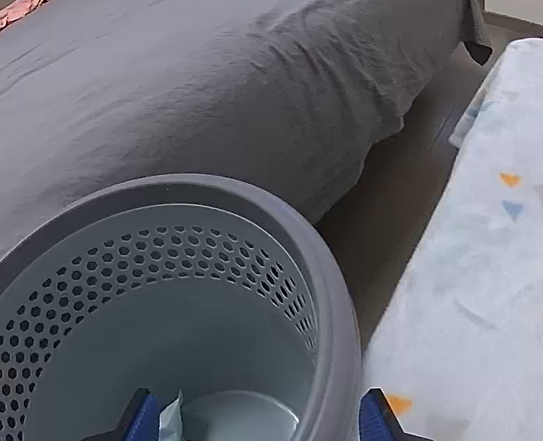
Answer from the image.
<question>The counter at (532, 244) — depth?</question>
<answer>Approximately 8.3 in.</answer>
<question>Guess how far the spot at pixel (54, 265) is from the lens.</question>
<answer>11.5 in or so.</answer>
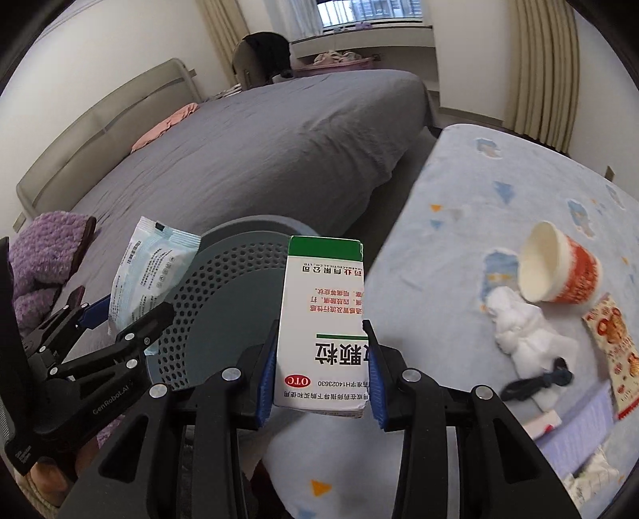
<question>The white medicine box at (321, 319) — depth?</question>
<answer>Approximately 4.0 in.</answer>
<question>Guess how far the spot at pixel (386, 404) is from the lens.</question>
<answer>2.6 in or so.</answer>
